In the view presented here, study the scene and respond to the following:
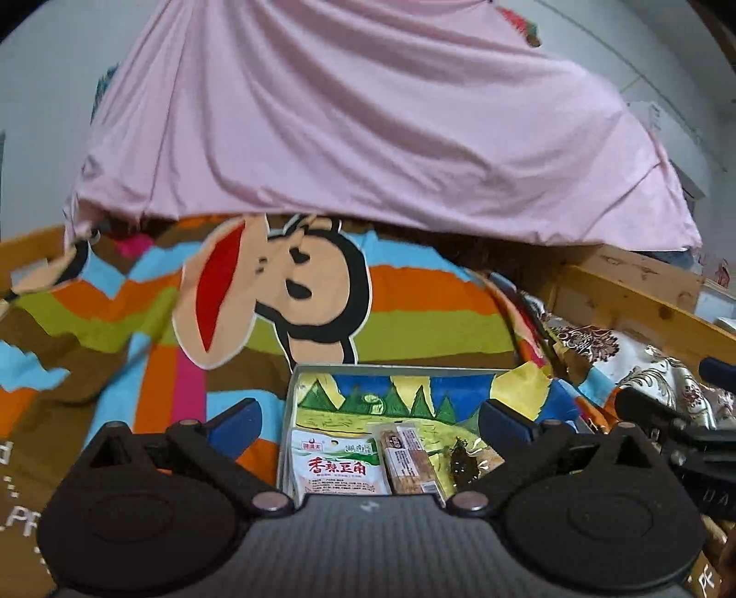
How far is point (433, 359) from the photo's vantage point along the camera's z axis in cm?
48.4

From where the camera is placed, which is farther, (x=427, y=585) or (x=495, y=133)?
(x=495, y=133)

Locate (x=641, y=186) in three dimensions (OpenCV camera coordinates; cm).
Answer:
(63.6, -31.2, 56.5)

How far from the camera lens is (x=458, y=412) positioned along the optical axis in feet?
1.342

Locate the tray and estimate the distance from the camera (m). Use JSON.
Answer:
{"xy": [400, 368], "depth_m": 0.425}

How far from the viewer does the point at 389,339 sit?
48.8 cm

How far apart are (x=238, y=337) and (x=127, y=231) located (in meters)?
0.451

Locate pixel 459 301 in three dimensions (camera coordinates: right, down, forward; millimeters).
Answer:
(149, -28, 557)

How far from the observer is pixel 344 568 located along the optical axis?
4.3cm

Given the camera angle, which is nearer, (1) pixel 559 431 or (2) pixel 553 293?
(1) pixel 559 431

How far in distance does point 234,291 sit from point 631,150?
0.898 meters

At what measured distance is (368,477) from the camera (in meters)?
0.298

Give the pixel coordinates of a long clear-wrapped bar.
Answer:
(412, 460)

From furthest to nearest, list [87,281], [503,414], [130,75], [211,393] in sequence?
[130,75] → [87,281] → [211,393] → [503,414]

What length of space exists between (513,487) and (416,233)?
664 millimetres

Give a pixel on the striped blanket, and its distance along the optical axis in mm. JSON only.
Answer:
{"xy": [414, 299], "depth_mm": 535}

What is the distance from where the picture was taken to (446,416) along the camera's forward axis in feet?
1.317

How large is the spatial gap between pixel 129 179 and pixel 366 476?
27.29 inches

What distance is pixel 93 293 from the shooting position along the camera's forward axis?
1.354 feet

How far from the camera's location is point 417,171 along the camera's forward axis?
0.610 m
